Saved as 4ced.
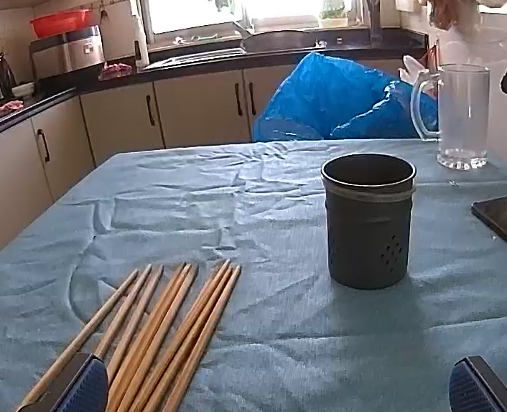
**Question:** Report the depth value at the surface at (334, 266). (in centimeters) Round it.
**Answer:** 39 cm

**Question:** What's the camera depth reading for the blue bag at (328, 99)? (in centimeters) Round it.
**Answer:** 100 cm

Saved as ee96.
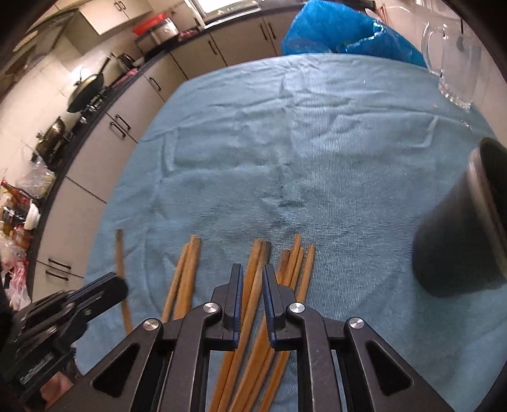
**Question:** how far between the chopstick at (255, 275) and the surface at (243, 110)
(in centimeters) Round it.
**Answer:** 23 cm

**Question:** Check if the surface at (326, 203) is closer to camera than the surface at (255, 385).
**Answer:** No

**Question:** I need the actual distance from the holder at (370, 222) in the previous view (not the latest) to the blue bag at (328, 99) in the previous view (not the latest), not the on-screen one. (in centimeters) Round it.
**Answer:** 71 cm

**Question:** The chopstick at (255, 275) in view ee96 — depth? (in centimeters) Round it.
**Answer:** 15 cm

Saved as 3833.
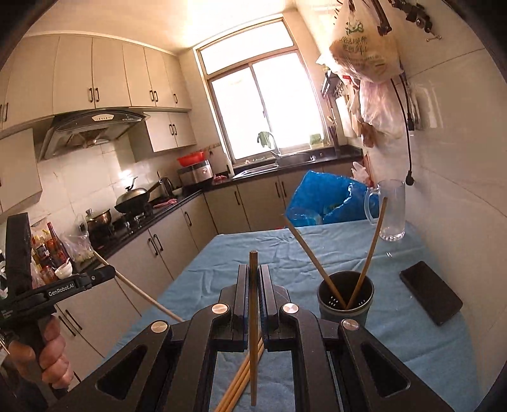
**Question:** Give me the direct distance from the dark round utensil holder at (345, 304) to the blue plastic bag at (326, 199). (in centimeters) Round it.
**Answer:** 67 cm

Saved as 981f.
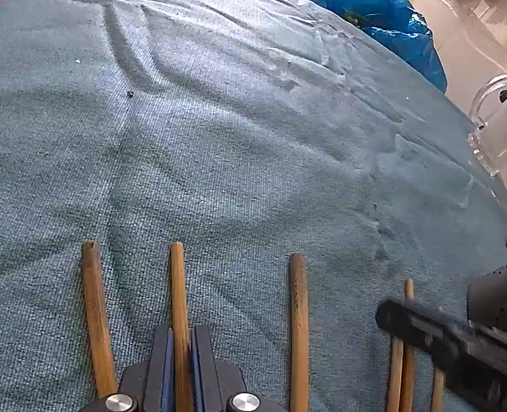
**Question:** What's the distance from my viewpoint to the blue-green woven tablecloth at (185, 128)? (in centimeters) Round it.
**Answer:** 18 cm

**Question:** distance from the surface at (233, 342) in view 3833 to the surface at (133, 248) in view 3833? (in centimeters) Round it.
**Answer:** 119 cm

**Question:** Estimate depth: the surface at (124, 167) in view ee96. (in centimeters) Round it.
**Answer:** 31 cm

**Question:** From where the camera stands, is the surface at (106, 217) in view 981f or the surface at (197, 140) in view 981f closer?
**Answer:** The surface at (106, 217) in view 981f

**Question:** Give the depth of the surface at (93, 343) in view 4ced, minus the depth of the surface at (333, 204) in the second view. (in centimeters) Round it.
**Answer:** 19 cm

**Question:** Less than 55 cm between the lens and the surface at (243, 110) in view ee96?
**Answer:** Yes

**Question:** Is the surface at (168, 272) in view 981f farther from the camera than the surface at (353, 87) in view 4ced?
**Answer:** No

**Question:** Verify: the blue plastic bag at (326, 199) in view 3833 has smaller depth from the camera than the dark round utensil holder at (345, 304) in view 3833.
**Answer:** No

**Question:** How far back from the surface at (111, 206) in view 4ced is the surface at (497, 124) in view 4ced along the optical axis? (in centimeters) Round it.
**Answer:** 27 cm

